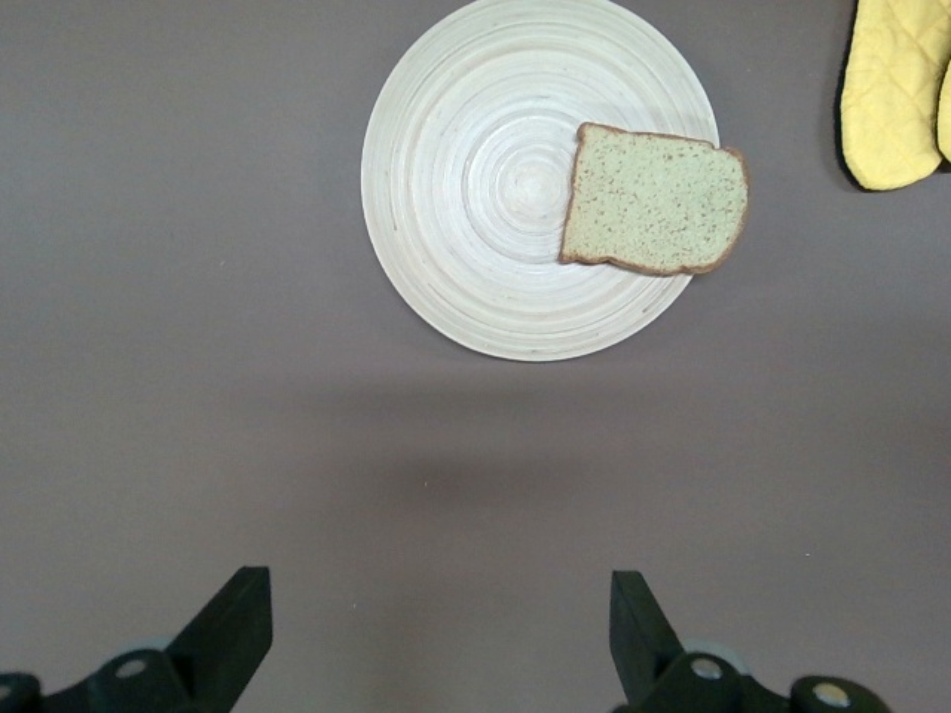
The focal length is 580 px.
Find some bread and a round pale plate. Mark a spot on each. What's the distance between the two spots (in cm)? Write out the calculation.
Bread: pixel (659, 204), depth ~ 47.2 cm
Round pale plate: pixel (480, 110), depth ~ 49.2 cm
Offset in the image plane ~ 17.0 cm
Depth offset = 49.2 - 47.2 = 2.0 cm
Straight-line distance = sqrt(offset in the image plane**2 + depth offset**2) = sqrt(17.0**2 + 2.0**2) = 17.1 cm
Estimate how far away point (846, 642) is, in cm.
58.6
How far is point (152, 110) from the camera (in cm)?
50.5
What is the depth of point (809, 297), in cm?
52.8
